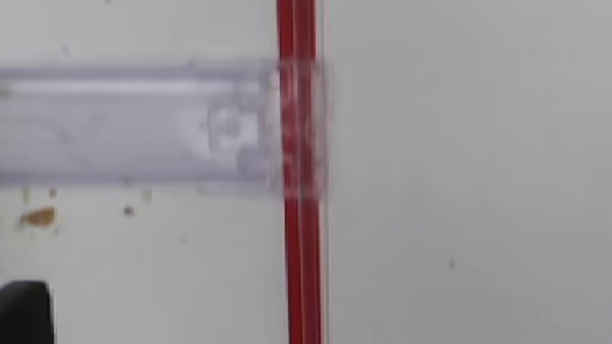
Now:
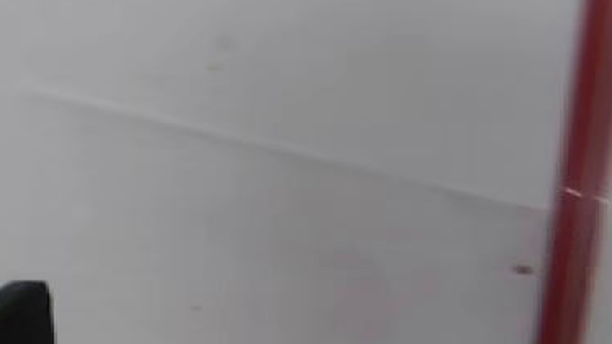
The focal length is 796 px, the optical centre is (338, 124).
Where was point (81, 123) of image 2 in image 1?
out of view
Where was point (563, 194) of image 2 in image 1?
out of view
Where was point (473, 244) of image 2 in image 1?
out of view
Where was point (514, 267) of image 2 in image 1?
out of view
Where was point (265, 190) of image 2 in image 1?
out of view
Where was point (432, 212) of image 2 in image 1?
out of view
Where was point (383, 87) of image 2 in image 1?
out of view
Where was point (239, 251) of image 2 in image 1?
out of view
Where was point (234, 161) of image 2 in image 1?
out of view
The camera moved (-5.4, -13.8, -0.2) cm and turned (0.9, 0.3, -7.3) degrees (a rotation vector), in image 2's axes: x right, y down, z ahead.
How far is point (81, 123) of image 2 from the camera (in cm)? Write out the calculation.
Same point in image 1: out of view, so can't triangulate
Depth ~ 19.1 cm
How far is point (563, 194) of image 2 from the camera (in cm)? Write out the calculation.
Same point in image 1: out of view, so can't triangulate
Depth ~ 18.9 cm
